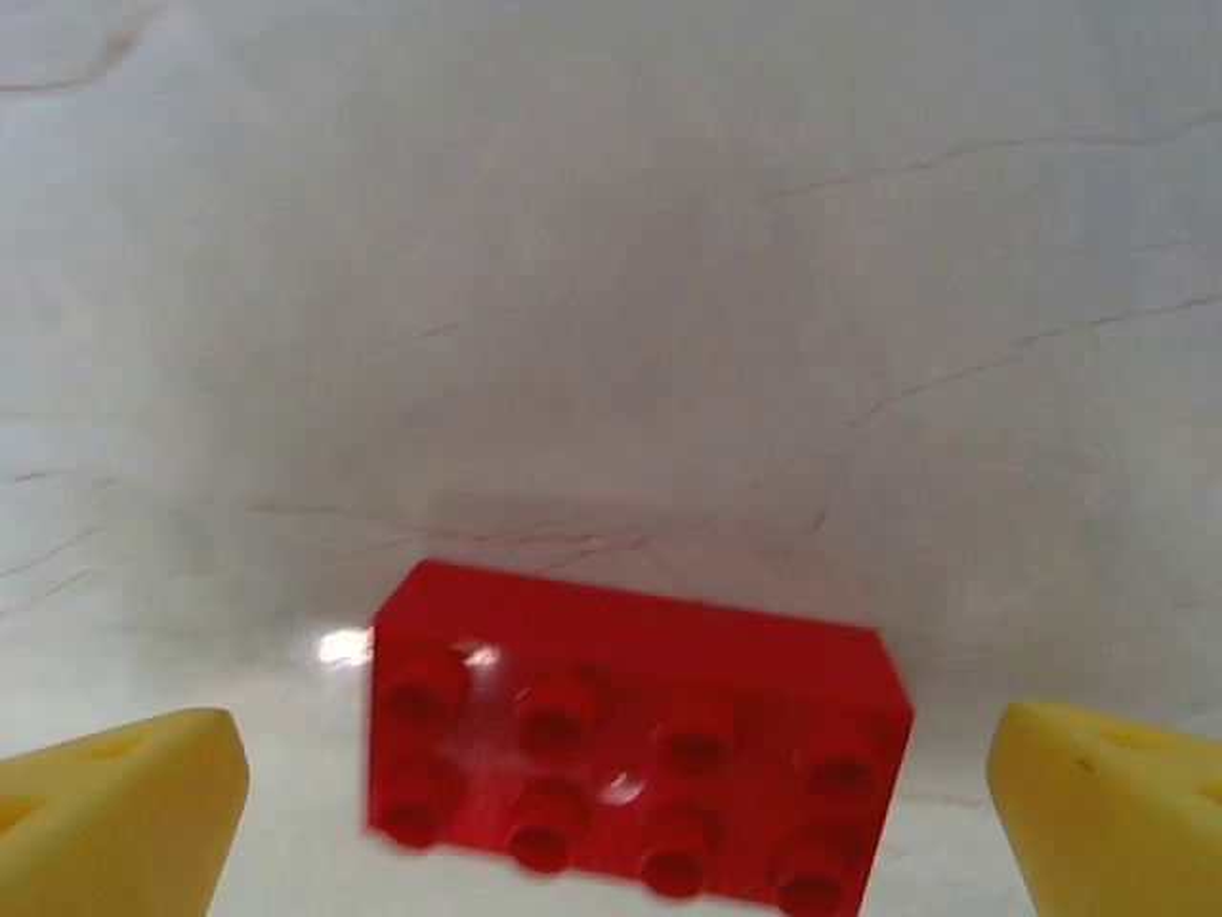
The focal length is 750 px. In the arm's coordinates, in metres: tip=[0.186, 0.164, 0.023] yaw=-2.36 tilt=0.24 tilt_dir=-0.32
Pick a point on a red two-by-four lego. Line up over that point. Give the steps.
Red two-by-four lego: pixel (640, 755)
Where the gripper would land: (614, 744)
Gap right in the picture ≈ 0.004 m
Gap up in the picture ≈ 0.001 m
Picture right, in the arm's axes = (cos(yaw), sin(yaw)) = (cos(-2.36), sin(-2.36)) = (-0.710, -0.704)
Picture up, in the arm's axes = (-sin(yaw), cos(yaw)) = (0.704, -0.710)
Move = gap right × picture right + gap up × picture up = 0.004 × (-0.710, -0.704) + 0.001 × (0.704, -0.710) = (-0.002, -0.004) m
Target = tip + move = (0.186, 0.164) + (-0.002, -0.004) = (0.184, 0.160) m
Length of the move = √((-0.002)² + (-0.004)²) = 0.004 m
Lined up to begin with (within 0.02 m)? 0.004 < 0.02, so yes
